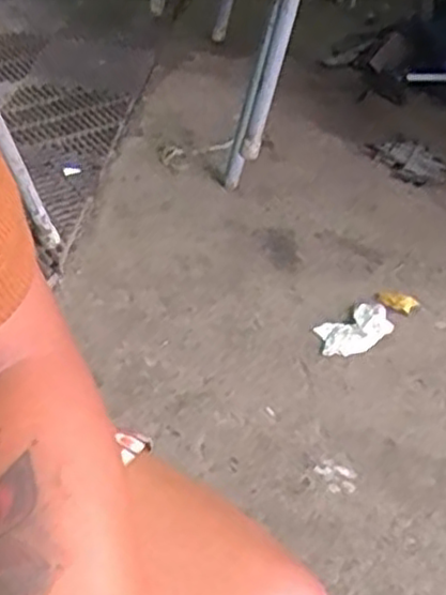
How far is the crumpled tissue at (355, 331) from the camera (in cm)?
92.9
